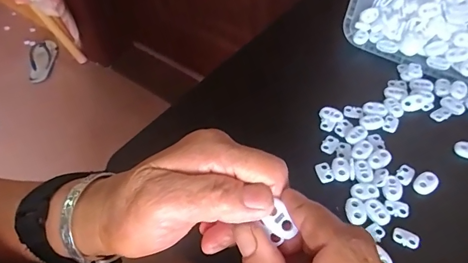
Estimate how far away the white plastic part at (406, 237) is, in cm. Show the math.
Opposite edges: (392, 233), (419, 243)
Real size ~ 2.2 cm
Size in pixels = sqrt((419 - 392)**2 + (243 - 233)**2) = 29 px
Focal length ~ 390 px
Distance from the camera = focal length * real size / size in pixels = 390 * 2.2 / 29 = 29.6 cm
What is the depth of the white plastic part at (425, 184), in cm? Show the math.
Opposite edges: (435, 174), (416, 192)
Real size ~ 2.2 cm
Size in pixels = sqrt((435 - 416)**2 + (192 - 174)**2) = 26 px
Distance from the camera = focal length * real size / size in pixels = 390 * 2.2 / 26 = 33.0 cm
